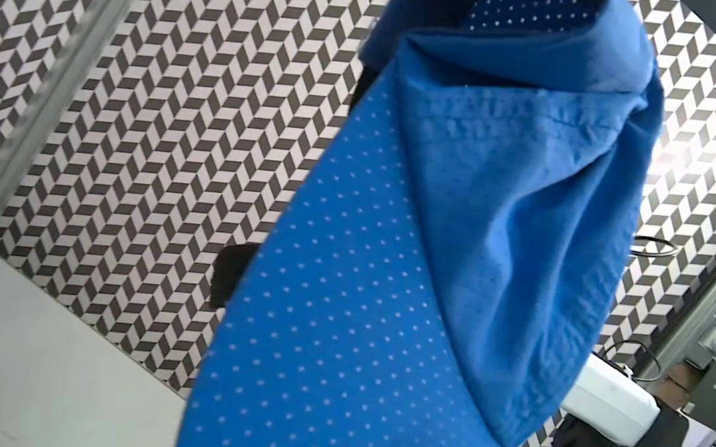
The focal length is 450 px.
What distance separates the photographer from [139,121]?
719mm

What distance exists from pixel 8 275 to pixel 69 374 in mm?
195

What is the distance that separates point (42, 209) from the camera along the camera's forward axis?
0.734 metres

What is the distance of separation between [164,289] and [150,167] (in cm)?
19.2

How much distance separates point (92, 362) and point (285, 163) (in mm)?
405

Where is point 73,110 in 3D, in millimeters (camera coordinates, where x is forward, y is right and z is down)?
(715, -459, -170)

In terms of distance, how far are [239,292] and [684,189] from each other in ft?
2.830

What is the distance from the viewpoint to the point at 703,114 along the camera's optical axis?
0.723m

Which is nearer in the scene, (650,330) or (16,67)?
(16,67)

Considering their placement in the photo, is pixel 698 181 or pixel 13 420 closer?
pixel 13 420

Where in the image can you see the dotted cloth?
(369, 318)

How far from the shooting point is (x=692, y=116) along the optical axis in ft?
2.375

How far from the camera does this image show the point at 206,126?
721mm

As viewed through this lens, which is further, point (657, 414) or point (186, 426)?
point (657, 414)

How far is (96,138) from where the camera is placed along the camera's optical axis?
0.721 m

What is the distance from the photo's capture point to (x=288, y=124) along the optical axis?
0.724m

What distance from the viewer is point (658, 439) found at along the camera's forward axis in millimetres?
413

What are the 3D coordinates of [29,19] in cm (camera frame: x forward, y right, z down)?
(59.5, -44.1, -25.6)
